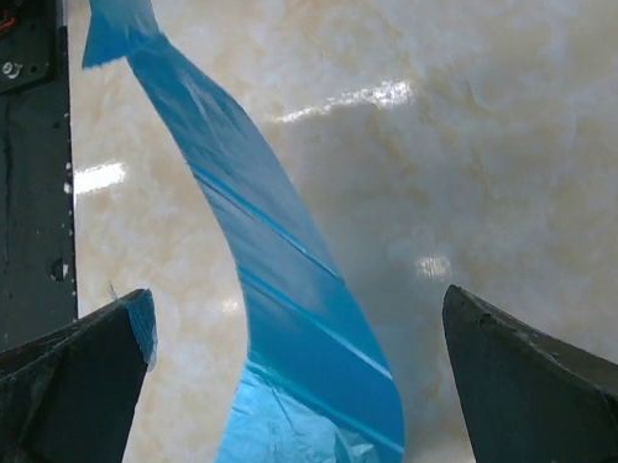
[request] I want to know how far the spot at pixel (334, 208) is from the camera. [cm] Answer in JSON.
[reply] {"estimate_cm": 31.6}
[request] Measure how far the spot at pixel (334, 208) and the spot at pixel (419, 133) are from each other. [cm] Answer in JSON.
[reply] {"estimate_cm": 7.2}
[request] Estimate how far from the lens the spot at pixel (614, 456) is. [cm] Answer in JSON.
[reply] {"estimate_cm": 6.9}
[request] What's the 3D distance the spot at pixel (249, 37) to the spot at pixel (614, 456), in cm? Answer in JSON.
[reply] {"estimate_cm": 34.9}
